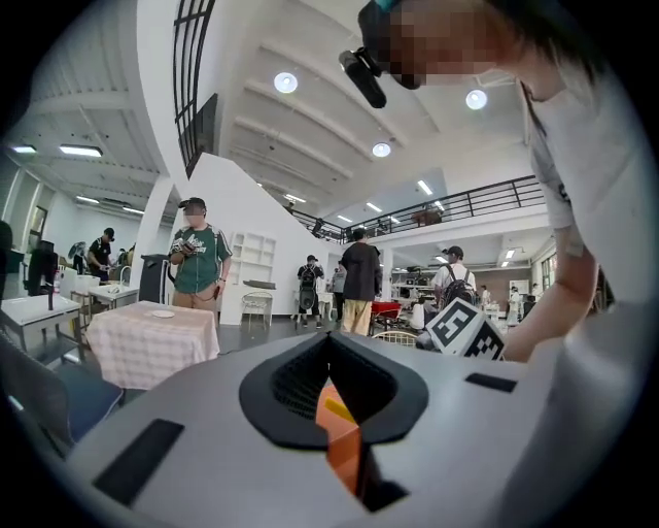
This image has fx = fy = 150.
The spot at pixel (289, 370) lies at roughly 6.8 cm from the camera.
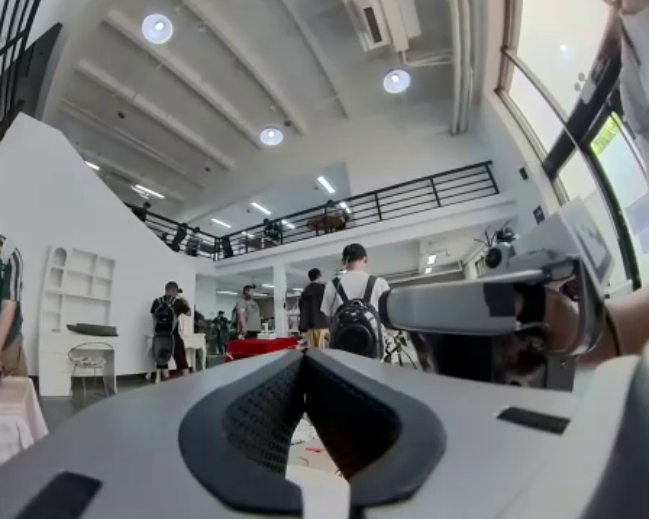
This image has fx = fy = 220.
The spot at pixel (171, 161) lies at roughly 495.6 cm from the camera.
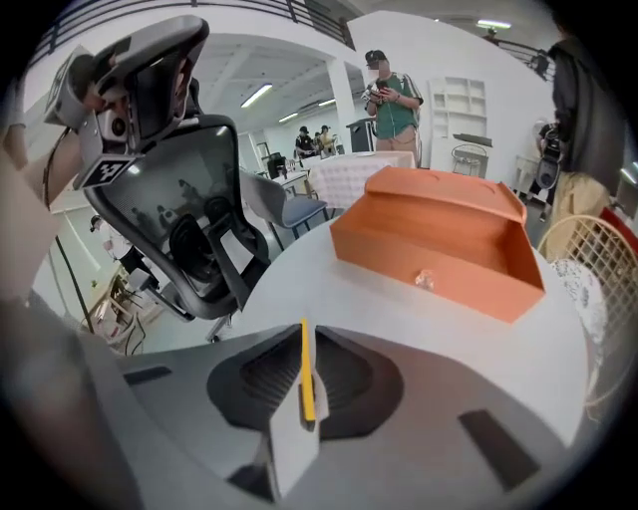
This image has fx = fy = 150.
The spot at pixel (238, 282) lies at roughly 57.6 cm from the camera.
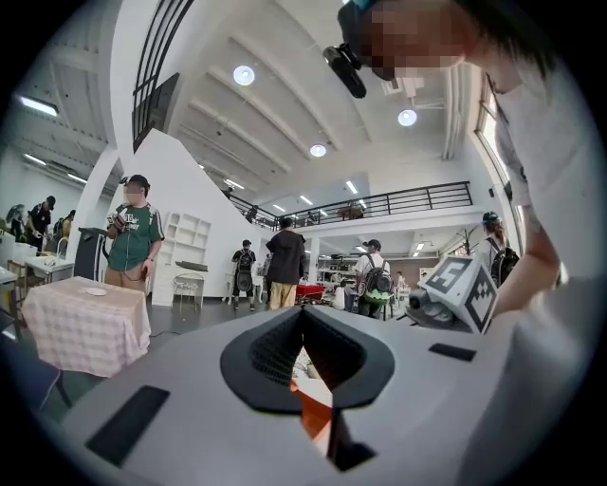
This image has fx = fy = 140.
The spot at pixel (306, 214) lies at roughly 654.7 cm from the camera.
